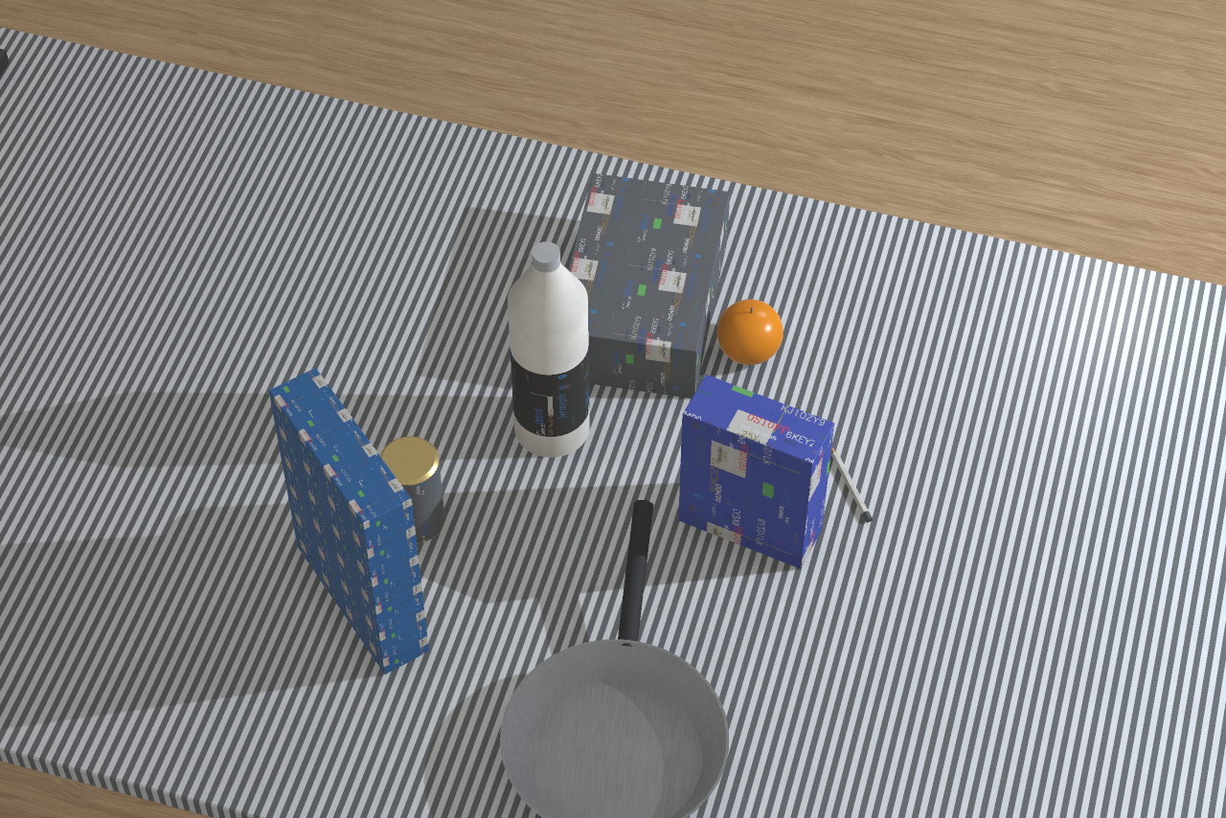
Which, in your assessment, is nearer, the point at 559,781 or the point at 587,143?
the point at 559,781

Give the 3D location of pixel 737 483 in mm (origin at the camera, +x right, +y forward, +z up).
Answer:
(135, 2668, -81)

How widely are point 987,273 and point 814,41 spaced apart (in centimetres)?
120.8

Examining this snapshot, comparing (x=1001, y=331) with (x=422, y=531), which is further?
(x=1001, y=331)

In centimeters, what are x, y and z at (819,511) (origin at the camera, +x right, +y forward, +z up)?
(22.9, 271.4, -11.3)

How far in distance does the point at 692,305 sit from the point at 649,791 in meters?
0.599

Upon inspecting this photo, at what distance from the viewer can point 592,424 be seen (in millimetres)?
2861

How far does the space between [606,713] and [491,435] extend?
0.398 metres

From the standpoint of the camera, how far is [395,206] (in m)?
3.068

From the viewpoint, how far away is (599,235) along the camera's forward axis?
114.92 inches

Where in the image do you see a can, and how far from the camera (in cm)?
[419,482], 266.5 cm

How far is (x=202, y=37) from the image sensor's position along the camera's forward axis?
4121mm

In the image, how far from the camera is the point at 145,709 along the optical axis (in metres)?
2.629

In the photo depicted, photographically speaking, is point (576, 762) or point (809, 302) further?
point (809, 302)

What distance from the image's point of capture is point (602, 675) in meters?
2.643

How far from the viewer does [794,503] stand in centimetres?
264.7

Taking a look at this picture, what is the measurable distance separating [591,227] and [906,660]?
2.147 ft

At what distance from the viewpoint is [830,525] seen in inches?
109.22
